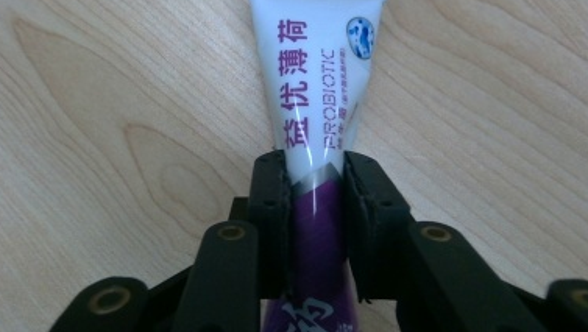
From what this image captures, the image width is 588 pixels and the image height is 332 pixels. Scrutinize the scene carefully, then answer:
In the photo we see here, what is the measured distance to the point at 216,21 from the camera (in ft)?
0.40

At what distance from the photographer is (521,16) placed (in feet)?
0.41

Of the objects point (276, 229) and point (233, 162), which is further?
point (233, 162)

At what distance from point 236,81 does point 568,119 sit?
0.12m

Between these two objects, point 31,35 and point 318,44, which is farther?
point 31,35

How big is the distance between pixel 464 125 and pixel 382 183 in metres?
0.06

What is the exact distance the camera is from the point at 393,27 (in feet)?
0.40

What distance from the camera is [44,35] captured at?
4.68 inches

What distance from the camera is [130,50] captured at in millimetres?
120

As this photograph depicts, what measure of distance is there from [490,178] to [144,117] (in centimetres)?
12.4

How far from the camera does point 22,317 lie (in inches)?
4.44

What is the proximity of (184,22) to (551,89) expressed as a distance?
135 mm

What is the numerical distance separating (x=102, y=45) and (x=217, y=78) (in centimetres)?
4.4

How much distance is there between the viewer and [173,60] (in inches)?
4.72

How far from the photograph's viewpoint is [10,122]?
11.7 centimetres

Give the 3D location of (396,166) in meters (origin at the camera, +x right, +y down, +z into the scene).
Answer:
(0.036, 0.000, 0.120)

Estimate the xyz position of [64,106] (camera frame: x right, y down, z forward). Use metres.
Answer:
(-0.082, -0.021, 0.118)

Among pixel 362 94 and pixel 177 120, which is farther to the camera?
pixel 177 120

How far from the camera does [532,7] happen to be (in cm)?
12.5

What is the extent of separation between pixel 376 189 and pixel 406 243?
0.01 meters

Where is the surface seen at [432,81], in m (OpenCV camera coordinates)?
(0.050, -0.030, 0.122)
